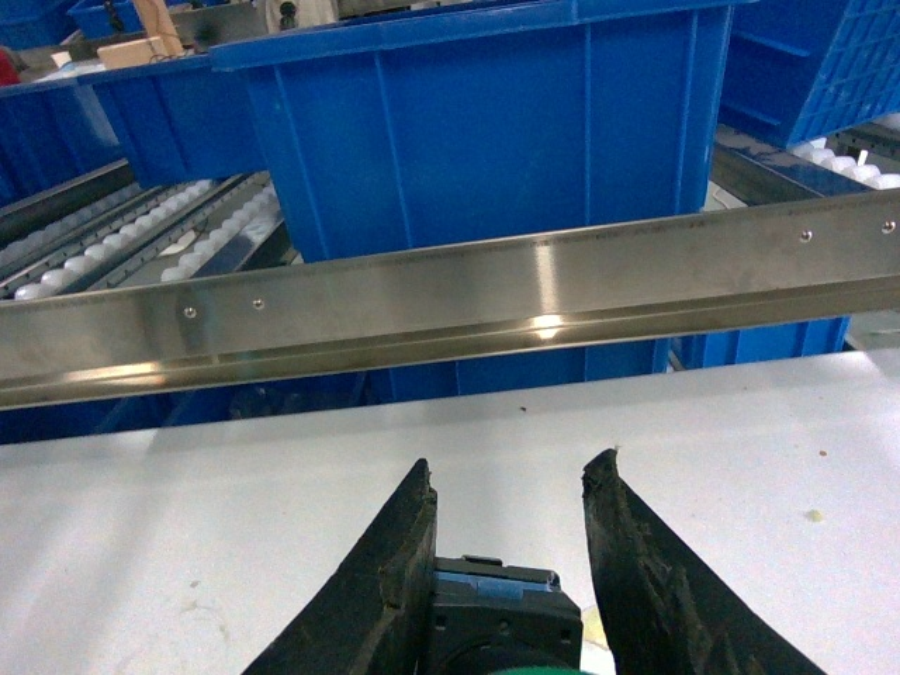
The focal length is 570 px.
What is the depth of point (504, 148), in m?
0.39
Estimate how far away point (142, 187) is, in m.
0.91
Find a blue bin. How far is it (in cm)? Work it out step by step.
Pixel: (179, 116)
Edge pixels: (161, 62), (182, 180)
Apparent span = √((182 - 161)² + (180 - 62)²) = 120 px
True span ≈ 16.9 cm
Distance from the camera = focal length · true span / apparent span = 570 · 16.9 / 120 = 80.3 cm
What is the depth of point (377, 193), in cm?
41.0
